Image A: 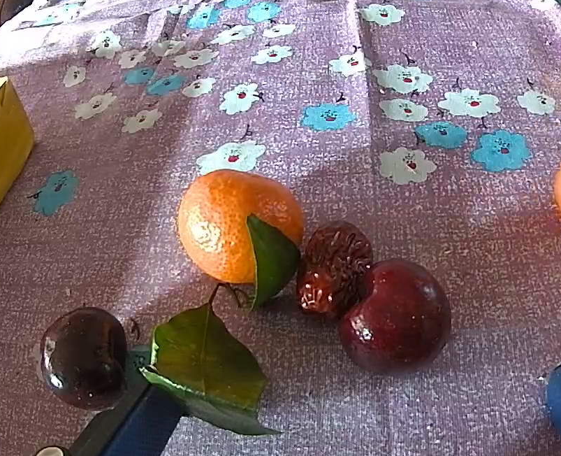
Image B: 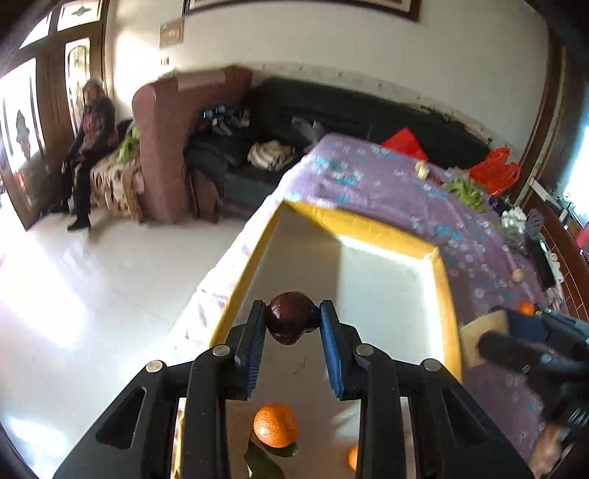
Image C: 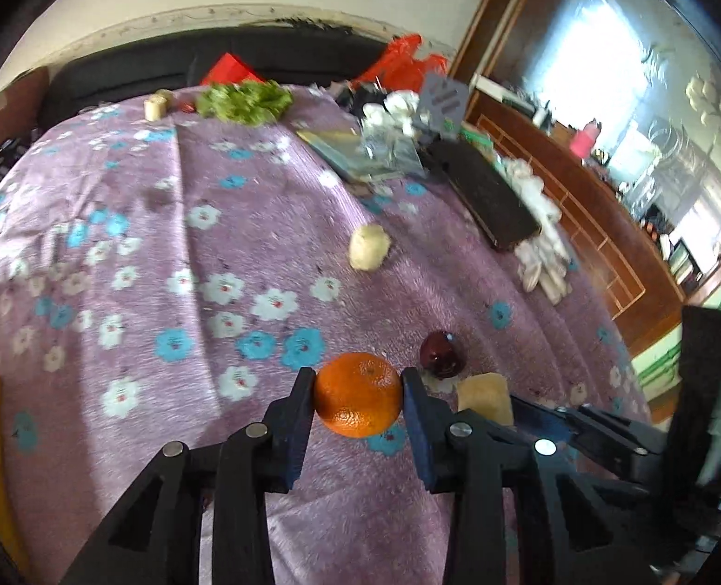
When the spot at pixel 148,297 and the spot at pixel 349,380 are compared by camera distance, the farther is the spot at pixel 148,297.
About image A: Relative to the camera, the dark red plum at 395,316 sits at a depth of 95 mm.
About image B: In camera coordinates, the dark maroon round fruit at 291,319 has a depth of 100 mm.
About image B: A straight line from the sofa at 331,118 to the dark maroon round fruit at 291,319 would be 1476 mm long.
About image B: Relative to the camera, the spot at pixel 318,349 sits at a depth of 195 mm.
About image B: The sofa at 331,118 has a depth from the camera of 1272 mm.
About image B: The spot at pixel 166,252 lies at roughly 1173 mm from the camera.
